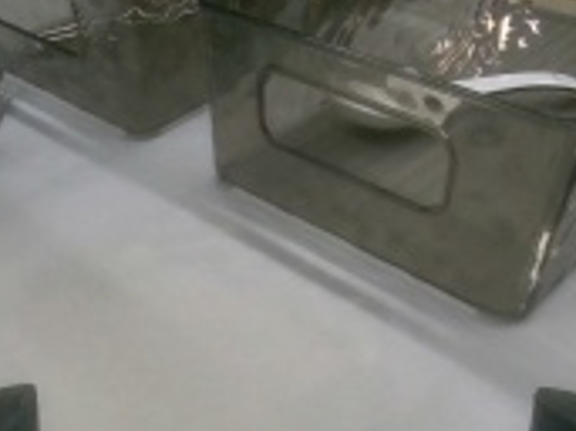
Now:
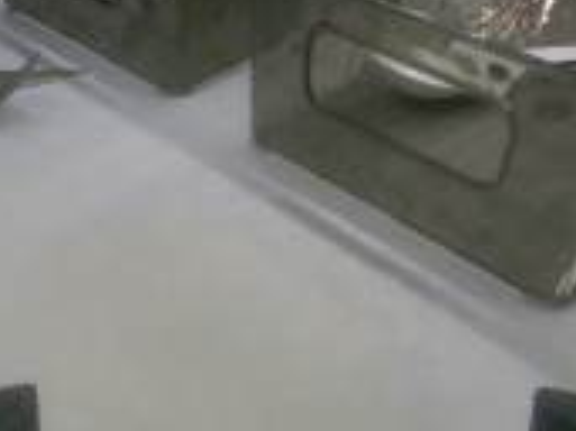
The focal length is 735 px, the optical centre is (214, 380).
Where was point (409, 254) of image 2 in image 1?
[369, 278]
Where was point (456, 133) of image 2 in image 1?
[413, 160]
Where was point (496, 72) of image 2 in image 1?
[431, 104]
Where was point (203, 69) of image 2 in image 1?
[169, 111]
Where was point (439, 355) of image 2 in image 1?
[399, 374]
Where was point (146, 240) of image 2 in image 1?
[116, 278]
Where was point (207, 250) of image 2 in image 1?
[175, 285]
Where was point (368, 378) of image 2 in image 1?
[331, 400]
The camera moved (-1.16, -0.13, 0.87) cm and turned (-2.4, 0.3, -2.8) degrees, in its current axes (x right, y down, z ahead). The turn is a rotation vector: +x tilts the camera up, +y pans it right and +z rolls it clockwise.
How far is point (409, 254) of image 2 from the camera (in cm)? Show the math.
Same point in image 1: (369, 278)
Lens distortion: small
Without the rotation = (369, 278) rotated by (2.4, -0.3, 2.8) degrees = (372, 254)
Parallax in x = 372 − 409 = -37 px
Pixels from centre = 372 − 214 = 158 px
Depth = (focal length × move right − pixels from centre × move ahead) / parallax = (735 × (-1.16) − 158 × 0.87) / (-37) = (-852.6 − 137.46) / (-37) = -990.06 / (-37) = 26.8 cm
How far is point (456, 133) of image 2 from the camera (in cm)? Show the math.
Same point in image 1: (413, 160)
Lens distortion: small
Without the rotation = (413, 160) rotated by (2.4, -0.3, 2.8) degrees = (423, 136)
Parallax in x = 423 − 456 = -33 px
Pixels from centre = 423 − 214 = 209 px
Depth = (focal length × move right − pixels from centre × move ahead) / parallax = (735 × (-1.16) − 209 × 0.87) / (-33) = (-852.6 − 181.83) / (-33) = -1034.43 / (-33) = 31.3 cm
